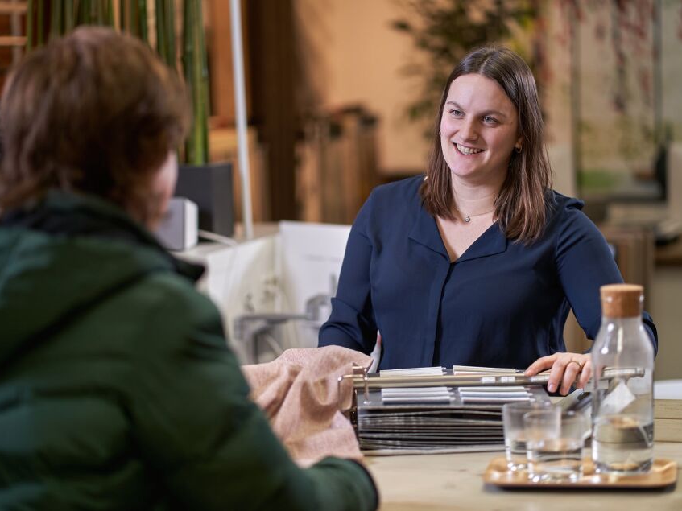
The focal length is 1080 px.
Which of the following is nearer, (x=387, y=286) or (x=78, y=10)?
(x=387, y=286)

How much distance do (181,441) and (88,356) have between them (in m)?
0.11

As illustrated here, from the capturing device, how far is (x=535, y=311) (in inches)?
78.0

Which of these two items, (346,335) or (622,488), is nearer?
(622,488)

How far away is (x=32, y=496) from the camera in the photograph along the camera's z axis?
3.23 ft

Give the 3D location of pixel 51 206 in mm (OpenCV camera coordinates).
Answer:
(-274, -47, 1020)

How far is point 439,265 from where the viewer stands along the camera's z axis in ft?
6.61

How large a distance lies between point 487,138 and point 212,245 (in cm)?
146

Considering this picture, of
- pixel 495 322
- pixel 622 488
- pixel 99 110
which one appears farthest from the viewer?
pixel 495 322

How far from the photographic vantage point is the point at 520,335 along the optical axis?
6.51 feet

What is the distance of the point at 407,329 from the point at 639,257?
248 cm

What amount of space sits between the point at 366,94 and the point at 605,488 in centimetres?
704

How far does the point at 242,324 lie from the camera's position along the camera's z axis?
10.5 ft

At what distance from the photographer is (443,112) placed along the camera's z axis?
2.06m

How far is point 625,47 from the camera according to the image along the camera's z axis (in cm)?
714

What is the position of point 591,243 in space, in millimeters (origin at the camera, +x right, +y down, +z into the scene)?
(453, -22, 1953)

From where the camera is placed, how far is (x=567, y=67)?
727 cm

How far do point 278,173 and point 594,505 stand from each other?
5.04 m

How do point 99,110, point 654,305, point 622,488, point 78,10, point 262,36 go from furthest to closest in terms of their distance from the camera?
point 262,36, point 654,305, point 78,10, point 622,488, point 99,110

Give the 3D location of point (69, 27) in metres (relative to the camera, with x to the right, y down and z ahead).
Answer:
(-0.76, -0.64, 3.00)

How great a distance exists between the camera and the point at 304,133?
6.74 m

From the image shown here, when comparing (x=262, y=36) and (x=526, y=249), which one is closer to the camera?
(x=526, y=249)

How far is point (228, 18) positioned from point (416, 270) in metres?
4.24
